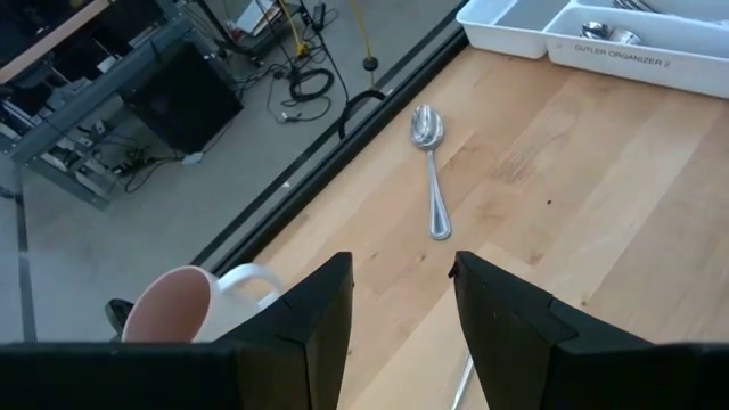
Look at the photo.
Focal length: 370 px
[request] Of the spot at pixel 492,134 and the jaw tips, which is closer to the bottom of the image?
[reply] the jaw tips
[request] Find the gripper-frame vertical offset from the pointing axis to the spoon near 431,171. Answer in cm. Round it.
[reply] down 5 centimeters
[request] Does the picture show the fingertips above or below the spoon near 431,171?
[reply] below
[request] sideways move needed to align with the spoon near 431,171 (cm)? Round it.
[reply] right 6 centimeters
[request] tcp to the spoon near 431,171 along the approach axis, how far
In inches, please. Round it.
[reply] 12 inches
